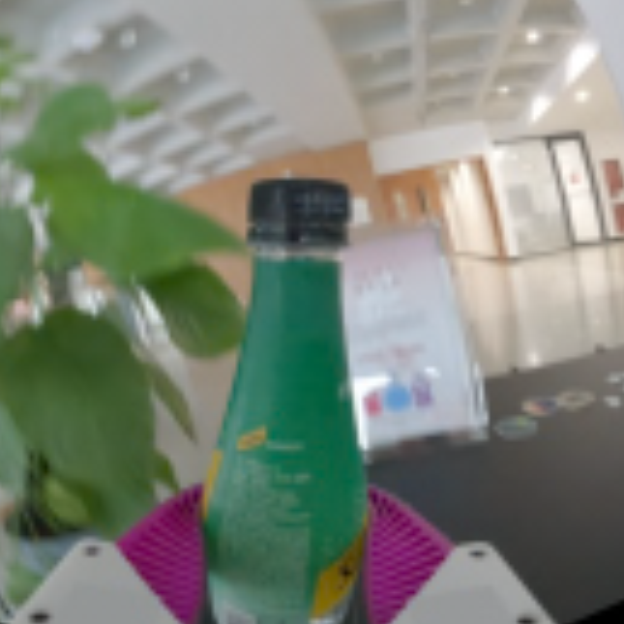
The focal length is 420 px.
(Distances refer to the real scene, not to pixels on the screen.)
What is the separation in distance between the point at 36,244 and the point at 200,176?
26.996 feet

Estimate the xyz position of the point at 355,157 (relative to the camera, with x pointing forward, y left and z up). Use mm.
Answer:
(7484, -832, 2871)

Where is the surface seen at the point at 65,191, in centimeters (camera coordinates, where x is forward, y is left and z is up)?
(41.5, 28.2, 14.3)

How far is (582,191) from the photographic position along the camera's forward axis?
7.015 meters

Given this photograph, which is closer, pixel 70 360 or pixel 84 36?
pixel 70 360

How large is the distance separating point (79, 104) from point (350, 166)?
298.37 inches

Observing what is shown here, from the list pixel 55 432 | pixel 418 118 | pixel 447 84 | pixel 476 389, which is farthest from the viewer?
pixel 418 118

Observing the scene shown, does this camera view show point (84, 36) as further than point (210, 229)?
Yes

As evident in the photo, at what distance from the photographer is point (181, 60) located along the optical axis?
343.3 centimetres

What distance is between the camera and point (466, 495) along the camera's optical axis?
16.53 inches

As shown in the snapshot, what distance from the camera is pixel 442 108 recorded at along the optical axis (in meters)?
6.524

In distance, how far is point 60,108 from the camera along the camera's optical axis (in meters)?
0.427

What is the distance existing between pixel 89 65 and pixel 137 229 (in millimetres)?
4056

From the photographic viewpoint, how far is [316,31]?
3298 mm

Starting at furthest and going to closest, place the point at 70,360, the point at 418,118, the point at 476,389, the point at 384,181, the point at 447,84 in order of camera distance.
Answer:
the point at 384,181, the point at 418,118, the point at 447,84, the point at 476,389, the point at 70,360

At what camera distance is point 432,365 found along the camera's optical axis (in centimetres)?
57.8

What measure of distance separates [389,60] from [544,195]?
436.4 centimetres

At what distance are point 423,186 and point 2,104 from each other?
756.4 cm

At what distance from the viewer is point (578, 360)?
0.725 meters

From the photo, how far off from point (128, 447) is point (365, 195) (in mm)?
7568

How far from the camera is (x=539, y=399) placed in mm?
615

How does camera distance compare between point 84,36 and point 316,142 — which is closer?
point 84,36

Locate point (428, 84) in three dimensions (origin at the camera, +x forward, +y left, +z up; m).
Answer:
(5.683, -1.832, 3.500)
